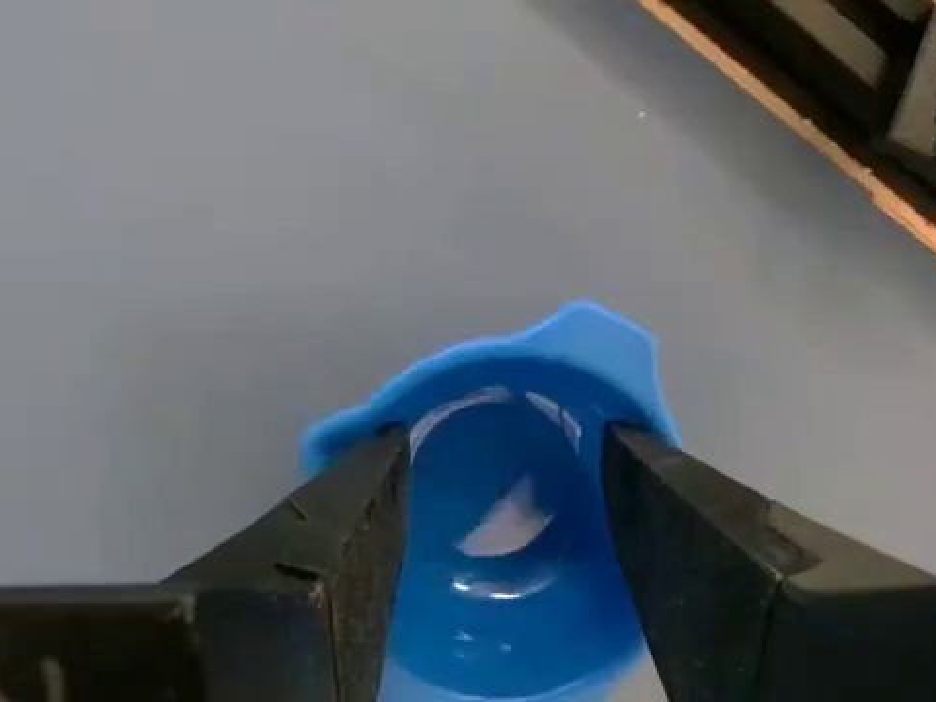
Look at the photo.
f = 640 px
Teleop check: in the wrist view, should I jog up or down to line up with the blue measuring cup @ (x=511, y=511), and how far? [metres] Down by 0.012 m.
distance camera the blue measuring cup @ (x=511, y=511)
[metres] 0.117 m.
